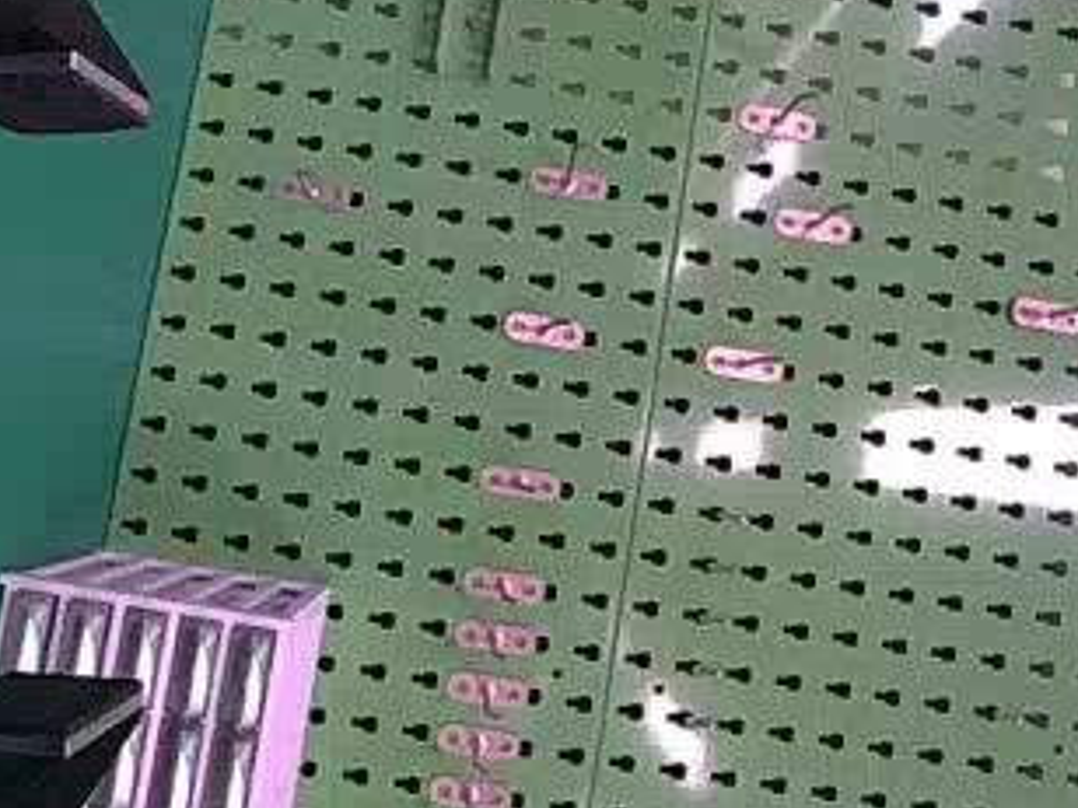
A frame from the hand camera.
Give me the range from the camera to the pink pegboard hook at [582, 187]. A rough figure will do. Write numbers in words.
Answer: seventy-five centimetres
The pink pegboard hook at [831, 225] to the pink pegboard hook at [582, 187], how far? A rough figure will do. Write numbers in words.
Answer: twenty-five centimetres
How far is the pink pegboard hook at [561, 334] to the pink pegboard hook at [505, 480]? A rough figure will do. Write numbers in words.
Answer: fifteen centimetres
